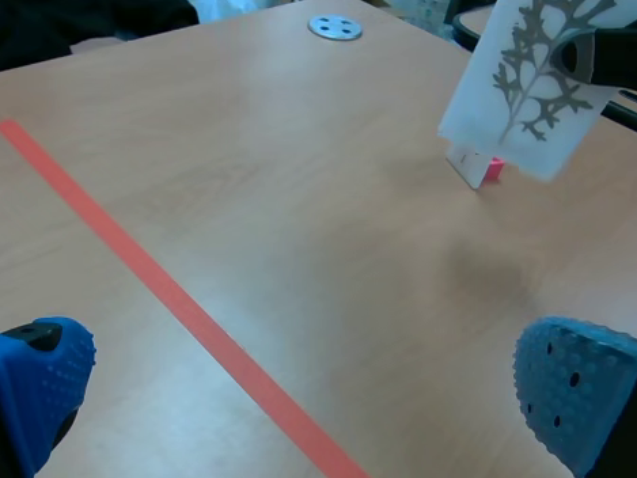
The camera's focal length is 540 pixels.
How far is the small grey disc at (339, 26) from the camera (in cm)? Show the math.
Real size ≈ 6.8 cm
Edges: (308, 24), (361, 29)
Size in pixels = √((361 − 308)² + (29 − 24)²) = 53 px
Distance from the camera = focal length × real size ÷ size in pixels = 540 × 6.8 ÷ 53 = 69.3 cm
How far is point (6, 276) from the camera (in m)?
0.37
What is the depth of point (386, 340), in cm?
36.6
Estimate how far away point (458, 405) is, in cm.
34.0
